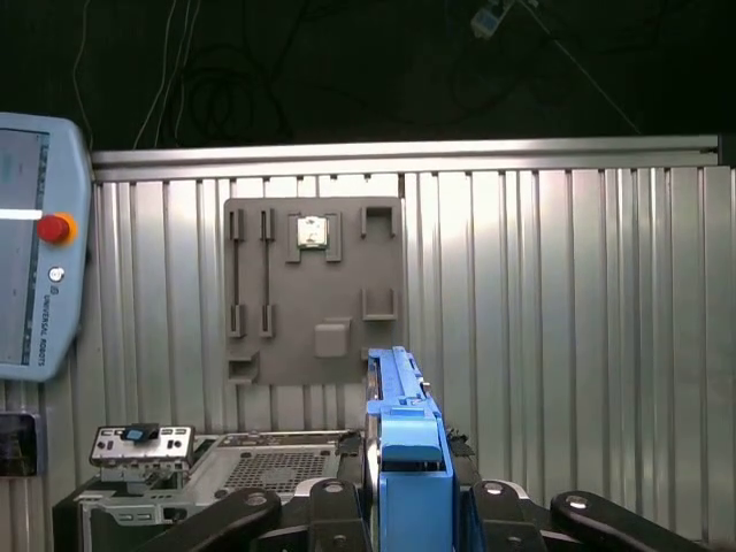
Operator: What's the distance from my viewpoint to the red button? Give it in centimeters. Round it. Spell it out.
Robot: Forty-eight centimetres.
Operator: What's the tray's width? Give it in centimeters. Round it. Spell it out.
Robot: Twenty centimetres.
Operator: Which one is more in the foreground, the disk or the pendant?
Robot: The disk.
